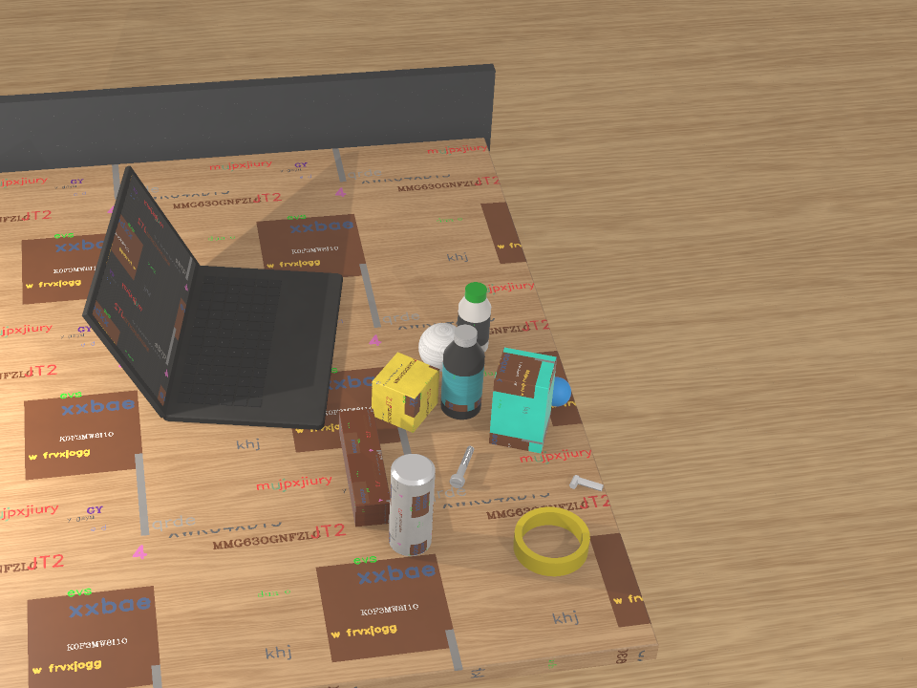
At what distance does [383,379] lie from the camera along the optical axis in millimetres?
2333

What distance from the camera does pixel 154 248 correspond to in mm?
2450

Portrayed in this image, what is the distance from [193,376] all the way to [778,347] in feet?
4.95

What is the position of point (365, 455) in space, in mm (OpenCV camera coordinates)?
(-119, 142, 2263)

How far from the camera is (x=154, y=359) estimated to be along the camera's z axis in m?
2.35

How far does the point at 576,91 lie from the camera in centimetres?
417.0

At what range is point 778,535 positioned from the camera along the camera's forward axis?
10.331 feet

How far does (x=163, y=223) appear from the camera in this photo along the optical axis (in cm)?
250.1

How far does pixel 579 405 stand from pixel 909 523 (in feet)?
2.11

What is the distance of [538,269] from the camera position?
12.041ft

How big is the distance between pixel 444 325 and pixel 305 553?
0.40 m

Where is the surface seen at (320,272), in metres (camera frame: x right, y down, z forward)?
(-0.200, -0.103, 2.571)

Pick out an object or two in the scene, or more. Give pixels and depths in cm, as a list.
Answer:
- bottle (462, 375): 232.1 cm
- box (364, 467): 224.7 cm

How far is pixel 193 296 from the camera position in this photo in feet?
8.26

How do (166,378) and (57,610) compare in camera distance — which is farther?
(166,378)

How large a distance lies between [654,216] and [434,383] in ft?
5.16

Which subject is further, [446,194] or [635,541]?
[635,541]

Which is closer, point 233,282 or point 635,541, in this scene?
point 233,282
